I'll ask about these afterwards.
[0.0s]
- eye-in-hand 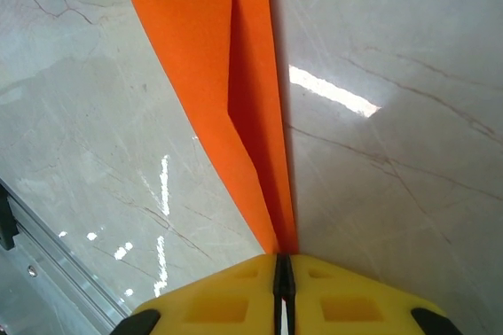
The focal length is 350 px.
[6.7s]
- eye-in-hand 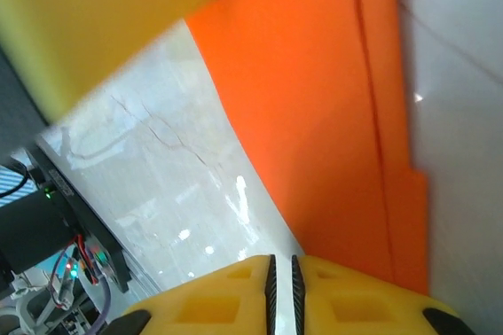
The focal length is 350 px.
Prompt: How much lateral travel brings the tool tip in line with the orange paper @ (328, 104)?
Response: Right by 0.3 in

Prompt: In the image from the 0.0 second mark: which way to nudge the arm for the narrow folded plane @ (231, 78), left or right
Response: Left

